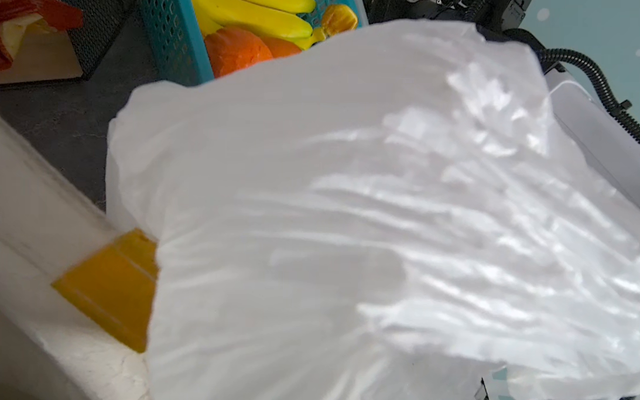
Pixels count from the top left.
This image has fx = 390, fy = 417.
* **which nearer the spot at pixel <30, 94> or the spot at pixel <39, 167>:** the spot at pixel <39, 167>
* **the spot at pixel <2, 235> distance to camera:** 3.9 inches
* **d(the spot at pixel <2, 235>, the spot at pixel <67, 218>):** 0.9 inches
